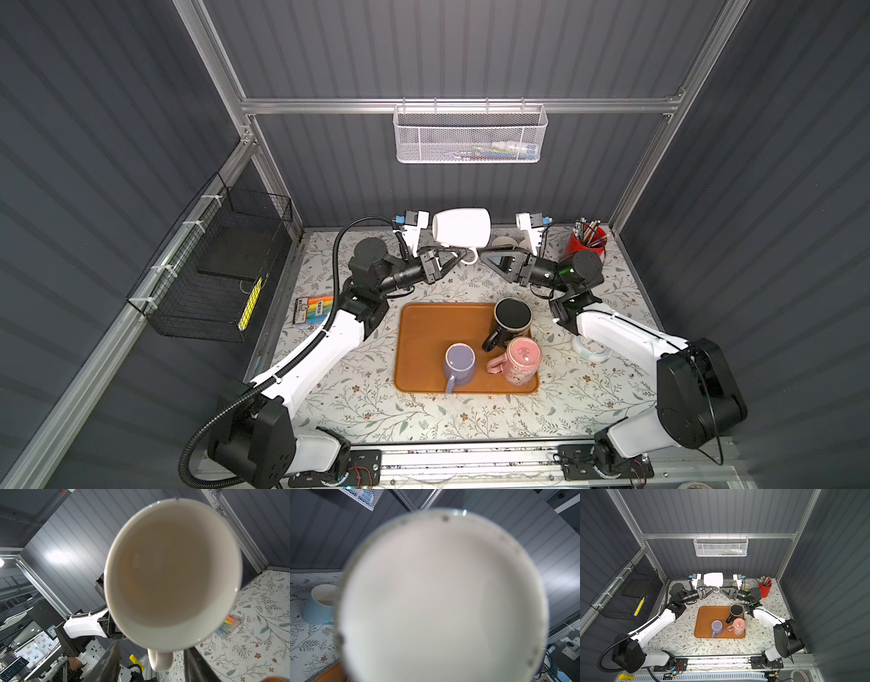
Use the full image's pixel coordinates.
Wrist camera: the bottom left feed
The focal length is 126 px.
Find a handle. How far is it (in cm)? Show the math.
Pixel: (160, 660)
Edge pixels: (149, 659), (172, 662)
Size in the image = √((172 − 149)² + (662 − 659)²) = 23 px
Physical size ≈ 1.7 cm
Depth = focal length × physical size / size in the image = 126 × 1.7 / 23 = 9.3 cm
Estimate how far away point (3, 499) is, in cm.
195.2
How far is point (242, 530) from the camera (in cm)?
65.0
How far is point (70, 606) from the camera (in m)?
0.755
